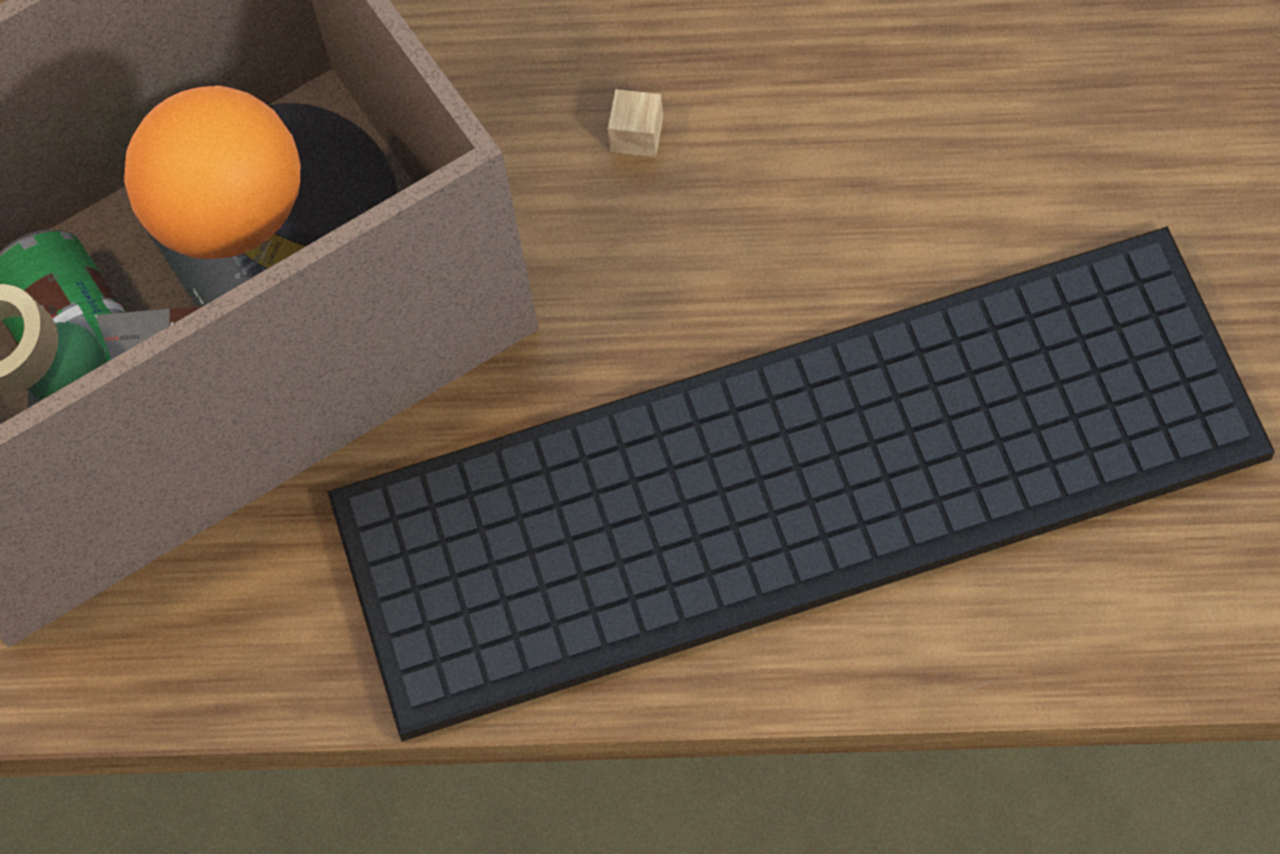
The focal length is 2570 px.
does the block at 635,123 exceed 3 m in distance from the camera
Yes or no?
no

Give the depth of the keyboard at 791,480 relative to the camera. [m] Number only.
1.22

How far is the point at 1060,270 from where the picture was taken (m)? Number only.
1.26

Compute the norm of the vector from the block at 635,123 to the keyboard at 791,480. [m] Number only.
0.21

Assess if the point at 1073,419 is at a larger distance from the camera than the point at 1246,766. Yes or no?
no

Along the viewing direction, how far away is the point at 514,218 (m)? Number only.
1.18

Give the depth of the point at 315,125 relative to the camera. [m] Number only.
1.23

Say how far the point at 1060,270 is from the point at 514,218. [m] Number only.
0.28

